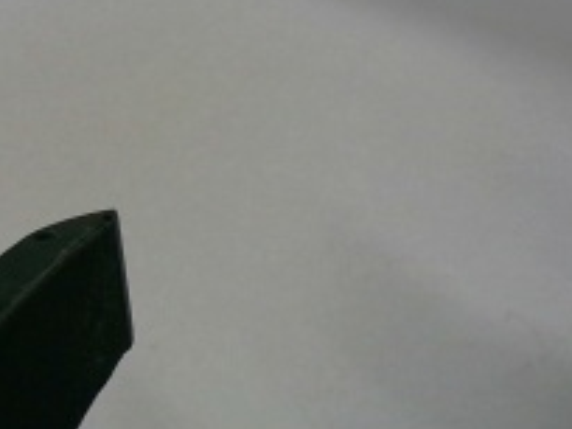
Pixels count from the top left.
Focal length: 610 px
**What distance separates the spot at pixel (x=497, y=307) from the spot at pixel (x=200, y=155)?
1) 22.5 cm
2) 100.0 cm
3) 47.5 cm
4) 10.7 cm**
4

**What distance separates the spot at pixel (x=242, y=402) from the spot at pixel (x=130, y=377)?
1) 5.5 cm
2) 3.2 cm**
2

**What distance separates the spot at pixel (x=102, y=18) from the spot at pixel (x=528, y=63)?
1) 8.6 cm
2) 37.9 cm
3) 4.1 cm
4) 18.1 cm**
4

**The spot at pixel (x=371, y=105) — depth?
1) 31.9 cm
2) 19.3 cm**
2

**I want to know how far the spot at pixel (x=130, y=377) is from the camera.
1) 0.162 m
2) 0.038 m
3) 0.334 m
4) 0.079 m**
1

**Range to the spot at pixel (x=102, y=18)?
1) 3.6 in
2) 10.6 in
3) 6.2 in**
2

